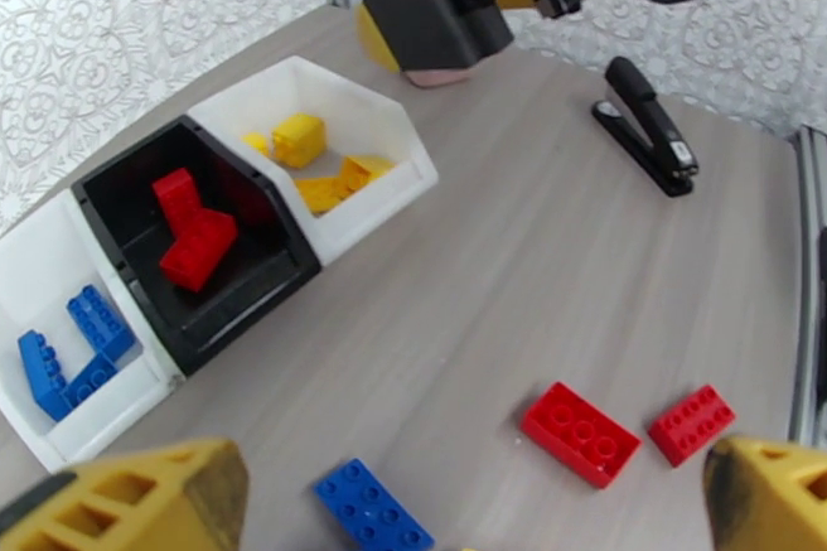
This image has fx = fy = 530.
An arrow drawn on the photo from the blue lego @ column 351, row 492 to the black stapler @ column 662, row 151 points which way horizontally, right or left?
Options: right | left
-> right
If they were matching objects, which would take up fewer pixels in this wrist-camera shot, the black stapler @ column 662, row 151 or the blue lego @ column 351, row 492?
Options: the blue lego | the black stapler
-> the black stapler
A graduated filter darkens the photo progressively toward its top edge. Which of the yellow brick @ column 301, row 135 or the blue lego @ column 351, row 492 gets darkened more?
Options: the yellow brick | the blue lego
-> the yellow brick
Taking the gripper as zero, is the blue lego @ column 351, row 492's sideways error toward the camera's left or right?
Options: left | right
-> left
Suppose this picture is shown in a mirrored, selfie-style preview. Does the yellow brick @ column 301, row 135 appear on the left or right side of the black stapler @ column 662, row 151?
Options: right | left
-> right
Should an alarm that triggers when the yellow brick @ column 301, row 135 is right of the gripper in the camera view stay silent?
Options: yes | no
-> yes
